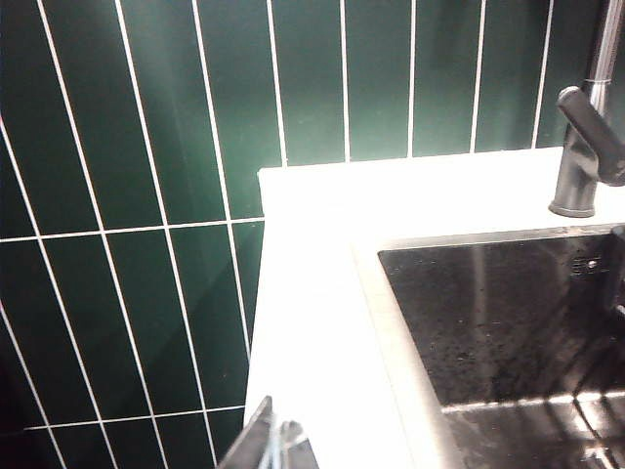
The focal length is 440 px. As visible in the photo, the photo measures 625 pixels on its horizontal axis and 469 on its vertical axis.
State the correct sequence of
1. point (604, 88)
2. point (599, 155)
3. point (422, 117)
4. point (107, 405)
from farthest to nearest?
1. point (107, 405)
2. point (422, 117)
3. point (604, 88)
4. point (599, 155)

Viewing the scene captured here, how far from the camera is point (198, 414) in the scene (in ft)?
2.25

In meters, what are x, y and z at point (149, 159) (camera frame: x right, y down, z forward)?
(-0.202, -0.089, 0.525)

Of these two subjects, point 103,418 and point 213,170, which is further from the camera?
point 103,418

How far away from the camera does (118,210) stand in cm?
54.8

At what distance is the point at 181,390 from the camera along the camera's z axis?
665 mm

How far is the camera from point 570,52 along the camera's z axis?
0.51 metres

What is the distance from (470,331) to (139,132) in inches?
16.93

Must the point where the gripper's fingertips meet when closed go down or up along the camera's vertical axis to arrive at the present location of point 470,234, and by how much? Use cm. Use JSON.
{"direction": "up", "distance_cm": 3.9}

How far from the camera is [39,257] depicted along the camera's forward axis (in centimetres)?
56.5

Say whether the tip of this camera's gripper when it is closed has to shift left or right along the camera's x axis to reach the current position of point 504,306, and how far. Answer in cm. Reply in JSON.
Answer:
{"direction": "right", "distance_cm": 20.0}

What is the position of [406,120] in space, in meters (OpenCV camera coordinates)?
(0.102, -0.136, 0.526)

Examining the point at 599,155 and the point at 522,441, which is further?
the point at 522,441

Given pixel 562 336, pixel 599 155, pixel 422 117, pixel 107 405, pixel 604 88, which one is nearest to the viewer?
pixel 599 155

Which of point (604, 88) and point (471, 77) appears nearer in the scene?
point (604, 88)

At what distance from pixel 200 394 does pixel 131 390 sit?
0.10 metres

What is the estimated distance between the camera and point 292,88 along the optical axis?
50.3 centimetres

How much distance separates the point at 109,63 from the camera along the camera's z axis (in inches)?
18.88

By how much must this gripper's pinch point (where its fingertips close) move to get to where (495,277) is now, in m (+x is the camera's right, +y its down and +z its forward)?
(0.185, 0.004, 0.354)

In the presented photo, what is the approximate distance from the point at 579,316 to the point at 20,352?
2.333ft

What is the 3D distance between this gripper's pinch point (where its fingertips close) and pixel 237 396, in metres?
0.63

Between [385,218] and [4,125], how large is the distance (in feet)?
1.45

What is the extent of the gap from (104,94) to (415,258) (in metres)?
0.38

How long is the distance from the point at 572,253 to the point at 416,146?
0.21m

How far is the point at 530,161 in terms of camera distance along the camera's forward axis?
0.54m

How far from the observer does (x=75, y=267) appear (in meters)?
0.57

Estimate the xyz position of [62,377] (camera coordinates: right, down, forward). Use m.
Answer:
(-0.371, 0.205, 0.641)
